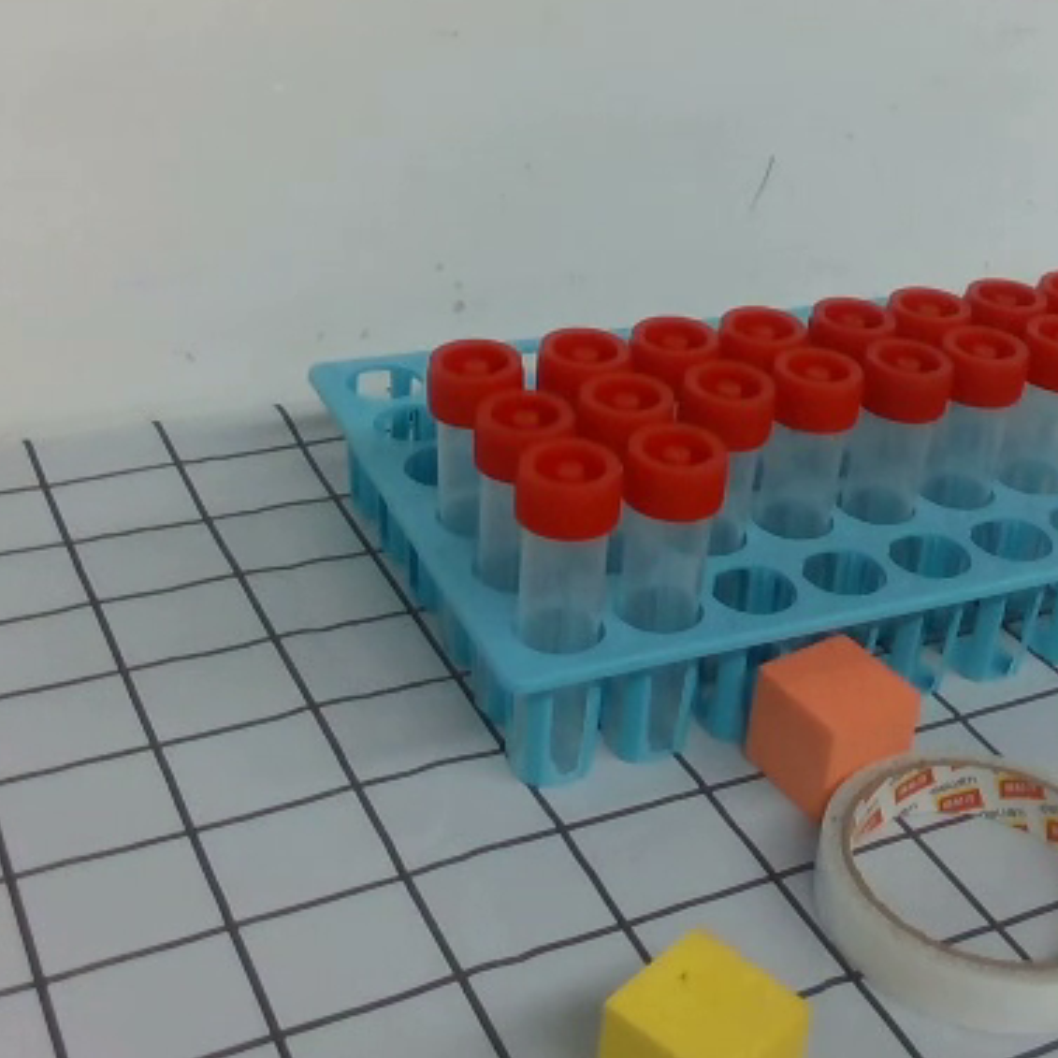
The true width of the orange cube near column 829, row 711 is 4.8 centimetres.
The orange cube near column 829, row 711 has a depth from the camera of 49.1 centimetres.
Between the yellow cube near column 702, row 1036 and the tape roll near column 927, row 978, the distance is 8.0 centimetres.
